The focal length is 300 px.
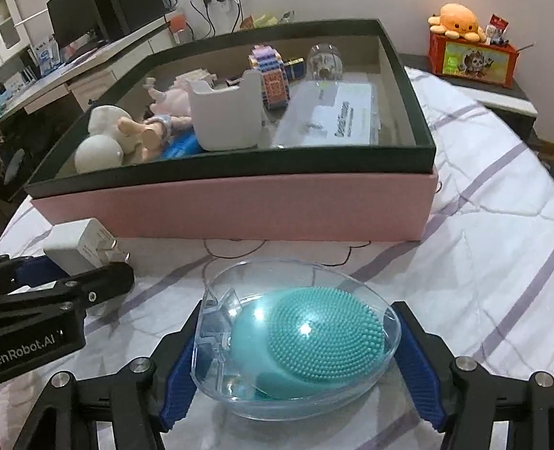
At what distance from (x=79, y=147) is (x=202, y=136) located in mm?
119

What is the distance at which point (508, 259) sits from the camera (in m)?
0.118

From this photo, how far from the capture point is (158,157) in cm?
20.6

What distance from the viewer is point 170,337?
0.293 feet

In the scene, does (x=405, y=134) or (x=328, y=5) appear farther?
(x=328, y=5)

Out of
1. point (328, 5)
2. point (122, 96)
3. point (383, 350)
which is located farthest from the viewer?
point (328, 5)

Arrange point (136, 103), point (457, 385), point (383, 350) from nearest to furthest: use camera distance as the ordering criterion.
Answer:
point (457, 385)
point (383, 350)
point (136, 103)

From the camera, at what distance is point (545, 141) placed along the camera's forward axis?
0.980m

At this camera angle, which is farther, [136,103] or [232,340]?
[136,103]

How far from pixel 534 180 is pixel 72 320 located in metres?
0.269

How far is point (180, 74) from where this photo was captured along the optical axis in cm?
31.4

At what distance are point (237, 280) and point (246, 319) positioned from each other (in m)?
0.020

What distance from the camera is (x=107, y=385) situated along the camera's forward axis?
6.8cm

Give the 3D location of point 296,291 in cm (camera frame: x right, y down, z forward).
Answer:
(0.7, 2.3, 10.0)

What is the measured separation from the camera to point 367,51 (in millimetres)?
258

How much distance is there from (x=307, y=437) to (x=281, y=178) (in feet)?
0.352

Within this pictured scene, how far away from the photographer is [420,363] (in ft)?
0.245

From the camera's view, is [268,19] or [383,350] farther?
[268,19]

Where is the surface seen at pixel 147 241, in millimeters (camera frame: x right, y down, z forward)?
(-85, 10, 181)

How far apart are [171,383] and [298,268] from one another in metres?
0.063

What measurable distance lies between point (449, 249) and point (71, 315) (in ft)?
0.569

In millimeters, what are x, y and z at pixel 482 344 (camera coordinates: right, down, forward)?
(88, 52, 98)

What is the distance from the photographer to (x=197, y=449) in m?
0.098
